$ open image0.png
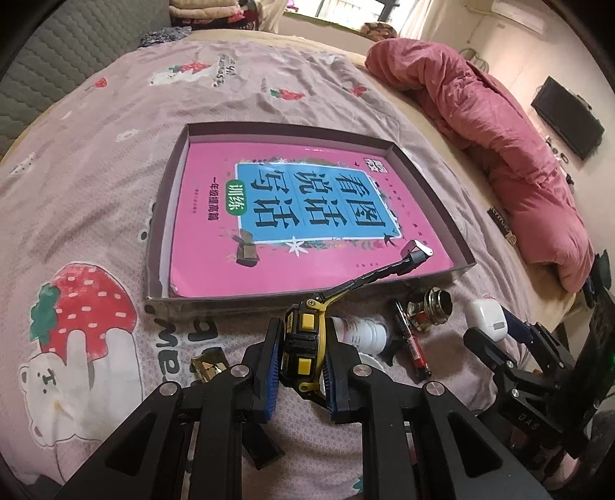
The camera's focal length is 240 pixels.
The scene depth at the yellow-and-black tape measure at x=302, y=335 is 90 millimeters.
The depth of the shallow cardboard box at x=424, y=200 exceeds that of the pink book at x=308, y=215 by 55 millimeters.
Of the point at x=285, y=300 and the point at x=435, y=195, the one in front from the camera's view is the point at x=285, y=300.
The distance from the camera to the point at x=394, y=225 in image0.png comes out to 251 millimeters.
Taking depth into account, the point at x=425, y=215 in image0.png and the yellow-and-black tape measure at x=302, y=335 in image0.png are 259 millimeters apart.
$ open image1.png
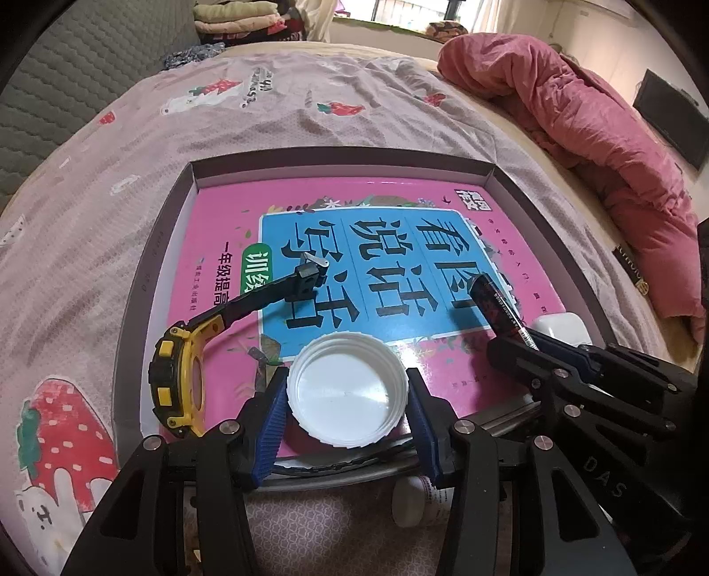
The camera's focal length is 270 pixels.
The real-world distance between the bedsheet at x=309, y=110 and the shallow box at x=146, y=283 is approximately 320 millimeters.
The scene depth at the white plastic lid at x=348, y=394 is 112 millimeters.
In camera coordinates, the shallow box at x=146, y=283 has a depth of 121 millimeters.
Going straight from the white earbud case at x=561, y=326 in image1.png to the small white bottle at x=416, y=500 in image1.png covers 137 millimeters.
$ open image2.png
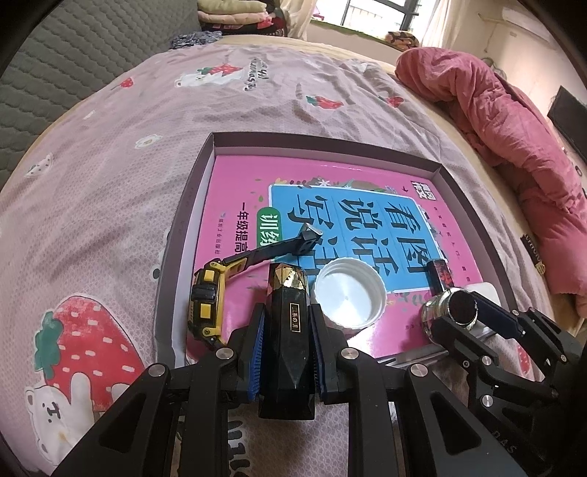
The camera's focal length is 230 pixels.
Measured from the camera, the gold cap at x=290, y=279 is 119 millimeters away.
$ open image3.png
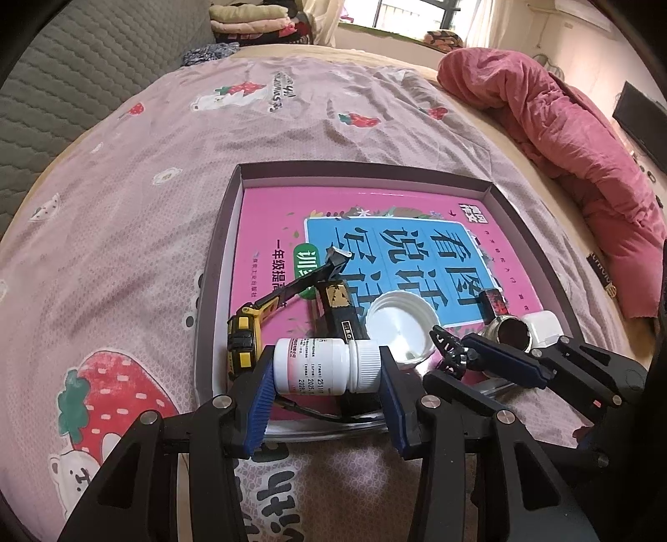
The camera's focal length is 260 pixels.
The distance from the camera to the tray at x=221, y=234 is 173 millimeters.
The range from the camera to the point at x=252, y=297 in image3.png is 171 millimeters.
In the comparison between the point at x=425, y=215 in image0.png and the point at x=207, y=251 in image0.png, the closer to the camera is the point at x=207, y=251 in image0.png.
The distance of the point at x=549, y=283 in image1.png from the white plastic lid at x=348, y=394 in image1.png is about 193 millimeters.
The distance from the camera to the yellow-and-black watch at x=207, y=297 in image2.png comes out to 100 millimeters.
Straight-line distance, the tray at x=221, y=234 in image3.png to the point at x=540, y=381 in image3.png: 225 millimeters.
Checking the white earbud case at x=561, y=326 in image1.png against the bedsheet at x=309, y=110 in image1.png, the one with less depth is the white earbud case.
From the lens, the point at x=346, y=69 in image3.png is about 533 millimeters away.
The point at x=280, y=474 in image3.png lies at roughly 117 millimeters from the camera.
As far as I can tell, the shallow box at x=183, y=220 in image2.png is 148 millimeters from the camera.
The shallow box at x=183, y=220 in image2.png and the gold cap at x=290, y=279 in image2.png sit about 89 millimeters from each other.
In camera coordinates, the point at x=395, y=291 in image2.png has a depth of 162 millimeters.
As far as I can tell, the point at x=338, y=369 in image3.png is 103 millimeters from the camera.
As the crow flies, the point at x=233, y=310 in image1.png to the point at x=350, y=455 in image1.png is 85 millimeters.
